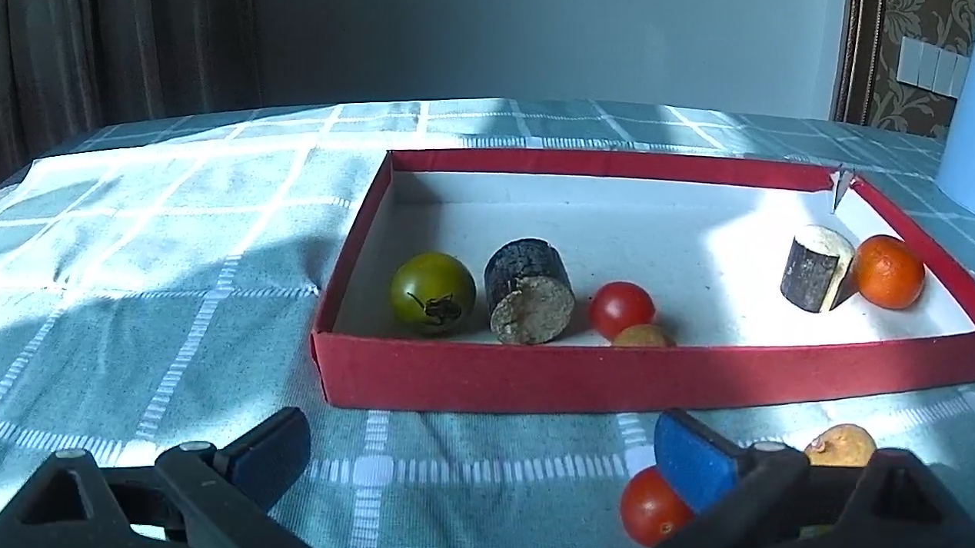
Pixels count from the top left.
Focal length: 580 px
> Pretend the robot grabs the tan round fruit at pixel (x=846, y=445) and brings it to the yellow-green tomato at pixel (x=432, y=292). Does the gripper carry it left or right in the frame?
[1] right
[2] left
[2]
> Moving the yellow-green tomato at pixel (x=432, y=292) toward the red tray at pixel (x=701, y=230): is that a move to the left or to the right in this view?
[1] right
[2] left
[1]
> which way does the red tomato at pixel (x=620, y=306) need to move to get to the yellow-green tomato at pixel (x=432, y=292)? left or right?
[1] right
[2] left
[2]
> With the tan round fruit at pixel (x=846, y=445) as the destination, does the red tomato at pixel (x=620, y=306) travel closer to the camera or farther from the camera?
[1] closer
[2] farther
[1]
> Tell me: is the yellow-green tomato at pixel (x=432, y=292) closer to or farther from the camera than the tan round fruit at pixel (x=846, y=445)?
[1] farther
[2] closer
[1]
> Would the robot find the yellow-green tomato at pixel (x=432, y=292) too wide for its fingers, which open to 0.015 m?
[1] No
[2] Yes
[2]
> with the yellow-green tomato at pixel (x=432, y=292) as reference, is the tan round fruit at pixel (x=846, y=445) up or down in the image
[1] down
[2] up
[1]
